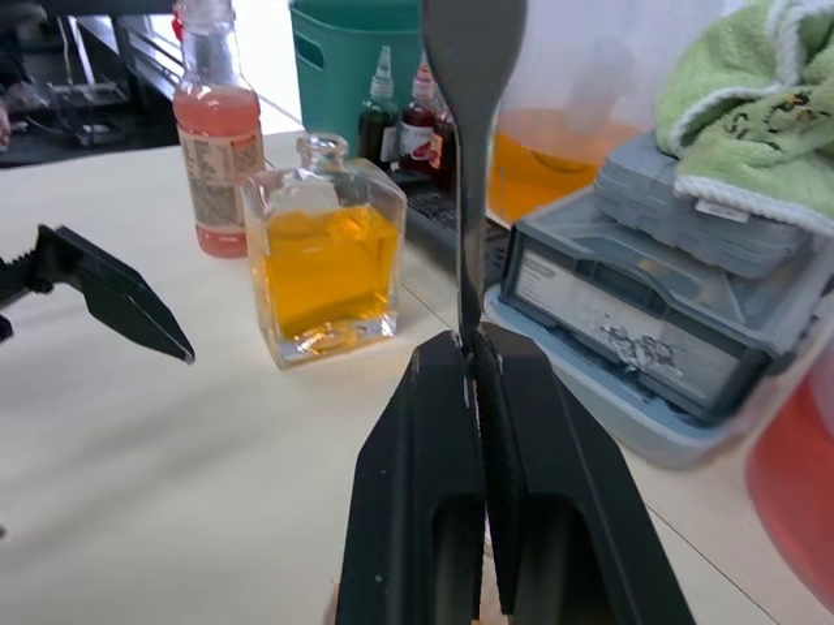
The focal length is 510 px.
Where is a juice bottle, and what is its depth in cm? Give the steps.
Pixel: (215, 103)
Edges: (178, 132), (260, 124)
Apparent size = √((260 − 178)² + (132 − 124)²) = 82 px
True size ≈ 5.8 cm
Depth = focal length × true size / apparent size = 510 × 5.8 / 82 = 36.1 cm
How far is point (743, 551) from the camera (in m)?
0.27
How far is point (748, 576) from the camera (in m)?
0.26
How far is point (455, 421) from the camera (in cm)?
6.6
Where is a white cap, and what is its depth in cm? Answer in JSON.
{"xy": [383, 83], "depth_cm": 48.3}
